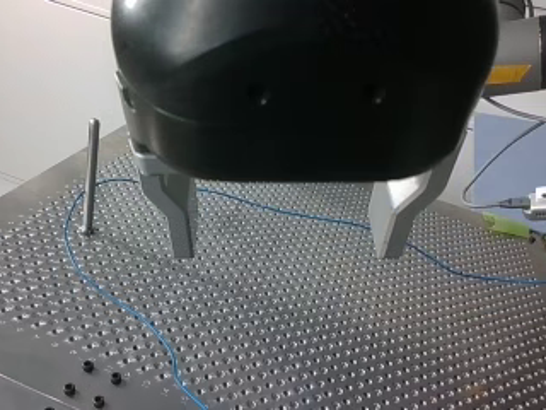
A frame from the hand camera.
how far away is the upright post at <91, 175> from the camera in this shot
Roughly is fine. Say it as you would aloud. sixty-three centimetres
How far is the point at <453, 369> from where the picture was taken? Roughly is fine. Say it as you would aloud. sixty-two centimetres
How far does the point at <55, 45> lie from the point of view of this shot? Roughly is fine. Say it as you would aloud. one hundred sixty-one centimetres
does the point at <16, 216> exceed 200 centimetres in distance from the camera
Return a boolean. false
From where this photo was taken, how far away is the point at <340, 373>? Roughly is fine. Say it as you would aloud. fifty-seven centimetres
